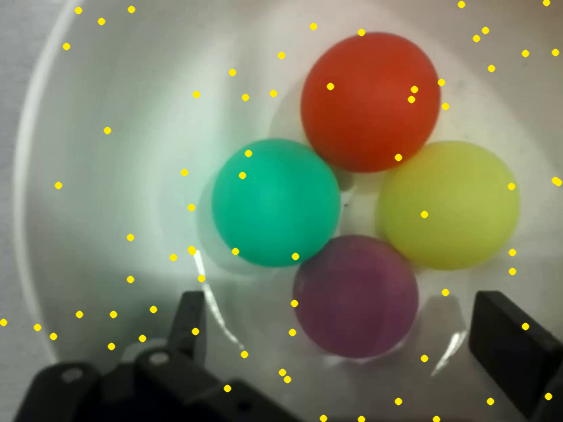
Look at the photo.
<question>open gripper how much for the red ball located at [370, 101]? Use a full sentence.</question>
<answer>In reality, the red ball located at [370, 101] is 0.039 m wide.</answer>
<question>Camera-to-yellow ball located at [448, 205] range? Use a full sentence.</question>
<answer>Judging by eye, the yellow ball located at [448, 205] is 0.144 m from the camera.</answer>
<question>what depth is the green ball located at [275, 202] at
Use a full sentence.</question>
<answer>From the lens, the green ball located at [275, 202] is about 0.141 m away.</answer>
